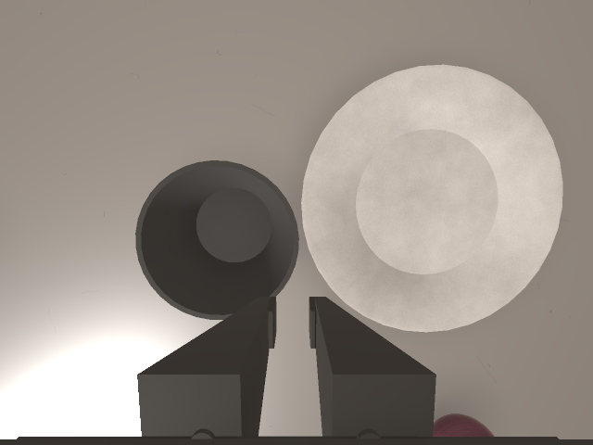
Question: Between the cup at <216, 238> and the surface at <555, 209>, how far is it (centimetres)?
Answer: 26

Question: distance from camera to the cup at <216, 238> (centimetres)?
Answer: 26

Question: Quick sanity check: the plate at <432, 198> more than 60 cm out from the camera?
Answer: no

Question: Say the depth of the surface at <350, 44>. Answer in centimetres.
Answer: 26

Question: What depth does the camera see the surface at <1, 206> at (centimetres)?
Answer: 26

